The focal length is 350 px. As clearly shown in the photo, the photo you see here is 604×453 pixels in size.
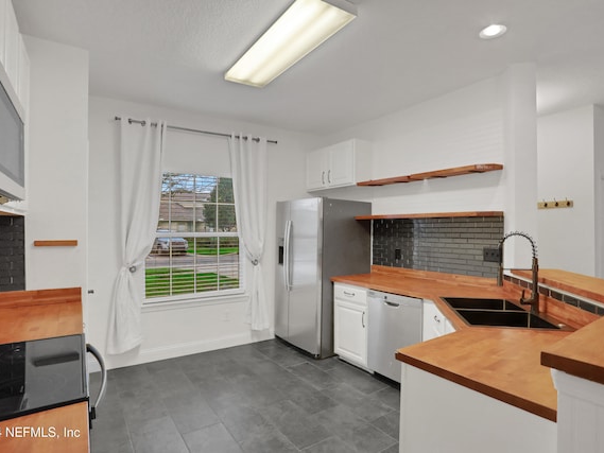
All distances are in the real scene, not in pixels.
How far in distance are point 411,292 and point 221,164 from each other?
2560mm

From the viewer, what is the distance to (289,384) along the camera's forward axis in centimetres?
311

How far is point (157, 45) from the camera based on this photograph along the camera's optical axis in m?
2.45

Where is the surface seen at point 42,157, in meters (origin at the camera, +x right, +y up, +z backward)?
(-1.70, 0.45, -2.31)

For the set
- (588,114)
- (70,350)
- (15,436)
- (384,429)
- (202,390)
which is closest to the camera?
(15,436)

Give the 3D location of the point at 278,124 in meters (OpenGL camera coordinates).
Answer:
(-0.29, 1.27, -4.38)

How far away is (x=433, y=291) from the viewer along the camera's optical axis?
289cm

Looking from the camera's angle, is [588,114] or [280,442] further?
[588,114]

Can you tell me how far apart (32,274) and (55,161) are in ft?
2.47

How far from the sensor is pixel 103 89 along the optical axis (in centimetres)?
327

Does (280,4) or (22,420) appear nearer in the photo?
(22,420)

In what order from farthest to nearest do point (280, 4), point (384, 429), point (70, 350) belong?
1. point (384, 429)
2. point (280, 4)
3. point (70, 350)

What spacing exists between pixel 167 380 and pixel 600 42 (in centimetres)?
426

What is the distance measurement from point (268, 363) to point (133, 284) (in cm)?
158

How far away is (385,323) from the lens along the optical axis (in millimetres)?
3120

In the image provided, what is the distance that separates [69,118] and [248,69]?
51.5 inches

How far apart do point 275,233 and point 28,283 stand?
264 cm

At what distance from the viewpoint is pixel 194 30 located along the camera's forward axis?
7.43 feet

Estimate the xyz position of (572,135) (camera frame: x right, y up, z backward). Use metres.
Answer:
(2.80, 0.94, -3.63)

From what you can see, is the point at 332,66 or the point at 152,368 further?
the point at 152,368

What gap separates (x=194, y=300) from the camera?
3.96 metres

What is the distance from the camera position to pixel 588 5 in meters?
1.99

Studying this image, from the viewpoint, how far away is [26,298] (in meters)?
2.26
